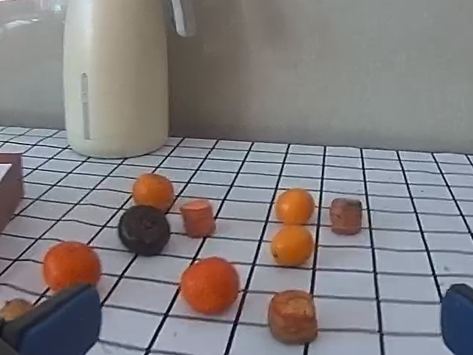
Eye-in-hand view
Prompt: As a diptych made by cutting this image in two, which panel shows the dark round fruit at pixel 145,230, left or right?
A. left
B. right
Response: A. left

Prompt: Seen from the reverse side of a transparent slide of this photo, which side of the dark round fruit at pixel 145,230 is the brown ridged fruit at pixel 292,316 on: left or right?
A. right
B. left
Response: B. left

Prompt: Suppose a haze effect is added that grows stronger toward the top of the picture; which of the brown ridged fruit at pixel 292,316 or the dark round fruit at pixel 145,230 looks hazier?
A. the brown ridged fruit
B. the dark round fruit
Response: B. the dark round fruit

